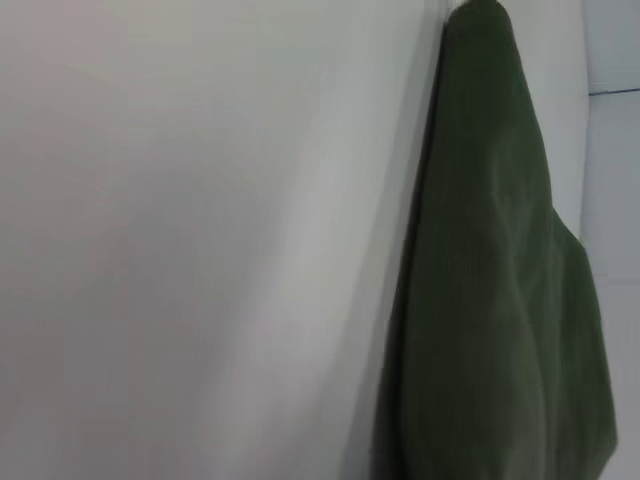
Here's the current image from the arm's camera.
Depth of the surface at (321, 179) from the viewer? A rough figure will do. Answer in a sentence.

The scene depth at the surface at (321, 179) is 17 centimeters.

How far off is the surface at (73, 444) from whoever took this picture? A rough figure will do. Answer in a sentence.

The camera is separated from the surface at (73, 444) by 9 centimeters.

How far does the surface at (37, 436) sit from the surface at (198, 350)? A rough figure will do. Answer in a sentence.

Going straight from the surface at (198, 350) to the surface at (37, 436) covers 4 centimeters.

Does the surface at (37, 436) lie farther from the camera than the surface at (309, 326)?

No

